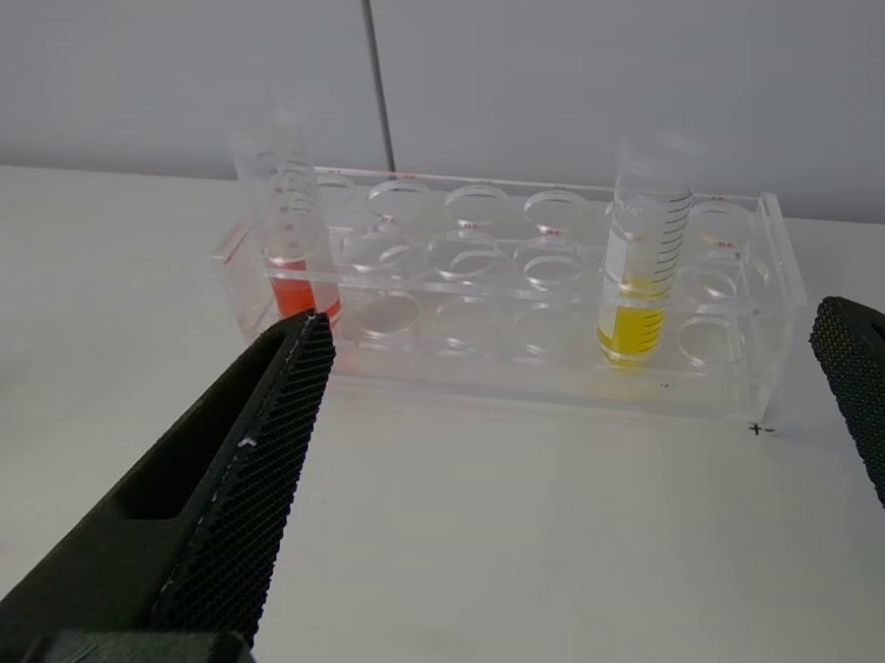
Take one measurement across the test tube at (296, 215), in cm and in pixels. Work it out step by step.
Physical size ≈ 2.9 cm
Edges: (252, 225), (322, 210)
Size in pixels = √((322 − 252)² + (225 − 210)²) = 72 px
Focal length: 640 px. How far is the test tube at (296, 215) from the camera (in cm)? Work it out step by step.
Depth = focal length × physical size / size in pixels = 640 × 2.9 / 72 = 25.8 cm
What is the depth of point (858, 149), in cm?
39.3
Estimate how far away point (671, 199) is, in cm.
22.6
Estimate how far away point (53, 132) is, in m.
0.442
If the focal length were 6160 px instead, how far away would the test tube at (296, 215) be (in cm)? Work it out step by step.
Depth = focal length × physical size / size in pixels = 6160 × 2.9 / 72 = 248.1 cm
